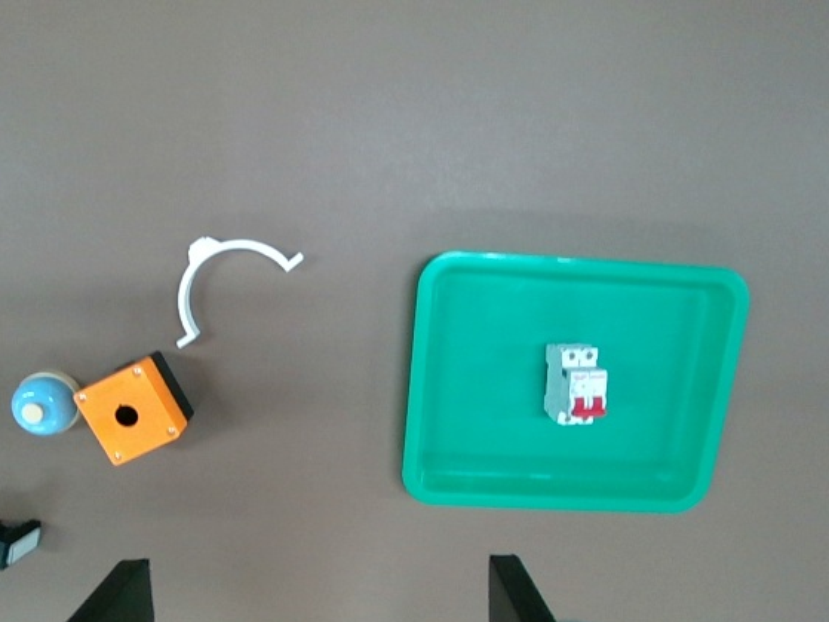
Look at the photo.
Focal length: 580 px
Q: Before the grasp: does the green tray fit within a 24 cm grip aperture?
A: no
